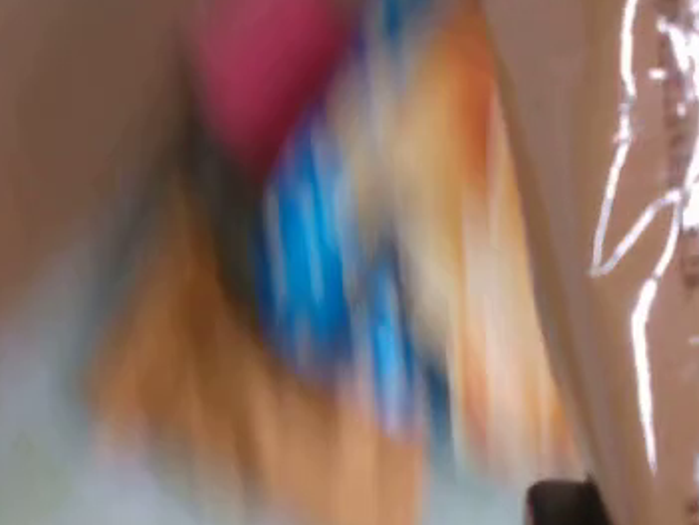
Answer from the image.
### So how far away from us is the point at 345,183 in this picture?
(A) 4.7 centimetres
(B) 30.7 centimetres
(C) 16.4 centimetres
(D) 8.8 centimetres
B

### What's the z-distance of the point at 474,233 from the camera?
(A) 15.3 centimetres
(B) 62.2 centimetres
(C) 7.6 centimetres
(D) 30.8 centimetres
D

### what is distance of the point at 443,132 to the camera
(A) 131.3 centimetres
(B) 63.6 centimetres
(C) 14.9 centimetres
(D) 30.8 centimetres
D

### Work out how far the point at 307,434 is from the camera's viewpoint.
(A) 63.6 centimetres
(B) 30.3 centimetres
B

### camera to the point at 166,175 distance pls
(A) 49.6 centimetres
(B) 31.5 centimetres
B

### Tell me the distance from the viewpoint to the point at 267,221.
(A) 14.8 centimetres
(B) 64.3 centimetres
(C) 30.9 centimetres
C

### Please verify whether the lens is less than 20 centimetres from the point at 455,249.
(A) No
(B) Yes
A

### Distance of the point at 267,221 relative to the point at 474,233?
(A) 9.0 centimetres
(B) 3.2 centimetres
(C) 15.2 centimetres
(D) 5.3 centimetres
D

